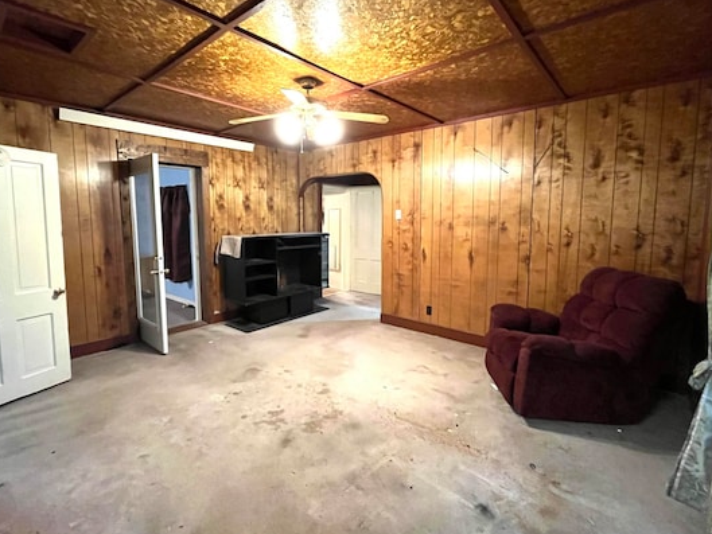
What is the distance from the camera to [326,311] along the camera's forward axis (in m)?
5.41

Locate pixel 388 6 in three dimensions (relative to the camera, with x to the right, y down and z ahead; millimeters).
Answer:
(162, -1323, 1737)

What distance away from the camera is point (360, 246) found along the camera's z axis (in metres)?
6.89

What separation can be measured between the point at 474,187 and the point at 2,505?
415 centimetres

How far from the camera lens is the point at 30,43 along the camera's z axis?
2.07 m

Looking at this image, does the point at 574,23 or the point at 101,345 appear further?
the point at 101,345

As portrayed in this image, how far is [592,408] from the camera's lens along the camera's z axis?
2.41 meters

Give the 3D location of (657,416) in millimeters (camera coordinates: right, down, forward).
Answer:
(2090, 1030, 2548)

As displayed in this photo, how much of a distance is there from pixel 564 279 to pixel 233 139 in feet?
13.6

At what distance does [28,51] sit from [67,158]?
1.35 metres

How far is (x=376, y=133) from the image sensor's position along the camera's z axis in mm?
4369

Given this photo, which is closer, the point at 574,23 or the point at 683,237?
the point at 574,23

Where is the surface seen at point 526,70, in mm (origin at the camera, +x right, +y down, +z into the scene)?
(1232, -1425, 2525)

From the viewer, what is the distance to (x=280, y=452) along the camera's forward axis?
83.8 inches

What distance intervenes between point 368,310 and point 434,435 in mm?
3231

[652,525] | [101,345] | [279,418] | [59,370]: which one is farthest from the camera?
[101,345]

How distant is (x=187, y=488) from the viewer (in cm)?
184

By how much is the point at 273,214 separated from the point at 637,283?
4309 mm

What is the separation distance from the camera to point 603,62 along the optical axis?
7.91ft

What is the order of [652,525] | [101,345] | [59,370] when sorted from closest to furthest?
[652,525] → [59,370] → [101,345]

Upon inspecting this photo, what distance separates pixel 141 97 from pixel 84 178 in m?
1.09

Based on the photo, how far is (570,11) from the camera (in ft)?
5.89

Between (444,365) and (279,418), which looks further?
(444,365)
